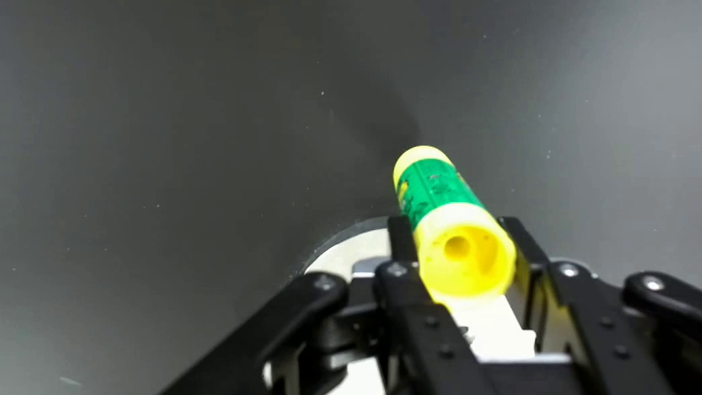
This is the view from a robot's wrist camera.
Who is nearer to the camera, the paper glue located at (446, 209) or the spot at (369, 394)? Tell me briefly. The paper glue located at (446, 209), by the look of it.
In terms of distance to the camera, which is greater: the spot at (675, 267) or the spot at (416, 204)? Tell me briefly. The spot at (675, 267) is the more distant one.
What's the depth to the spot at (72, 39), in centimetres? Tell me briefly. Close to 27.2 cm.
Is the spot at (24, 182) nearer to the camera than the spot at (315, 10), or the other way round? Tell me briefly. I'd say the spot at (315, 10).
